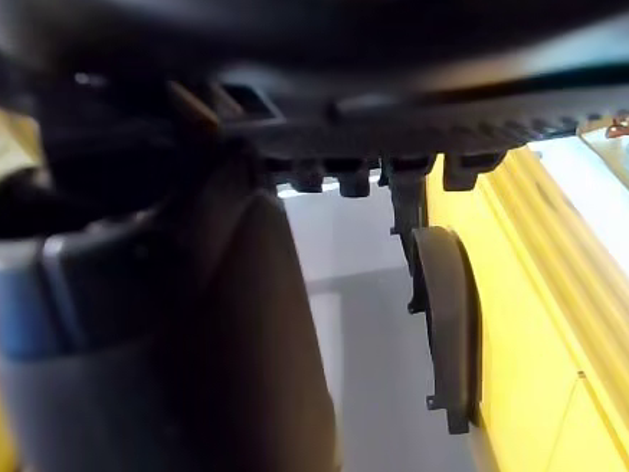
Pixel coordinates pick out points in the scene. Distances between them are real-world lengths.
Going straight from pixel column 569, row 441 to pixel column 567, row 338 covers 6.6 cm.
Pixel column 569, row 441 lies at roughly 20.4 cm from the camera.
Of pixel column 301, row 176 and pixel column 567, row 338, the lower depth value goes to pixel column 301, row 176.
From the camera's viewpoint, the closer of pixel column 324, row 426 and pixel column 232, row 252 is pixel column 232, row 252.
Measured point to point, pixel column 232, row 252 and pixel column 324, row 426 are 4.1 cm apart.
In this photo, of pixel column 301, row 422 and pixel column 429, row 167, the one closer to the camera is pixel column 301, row 422.
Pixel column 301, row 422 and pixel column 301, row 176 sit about 4.9 cm from each other.
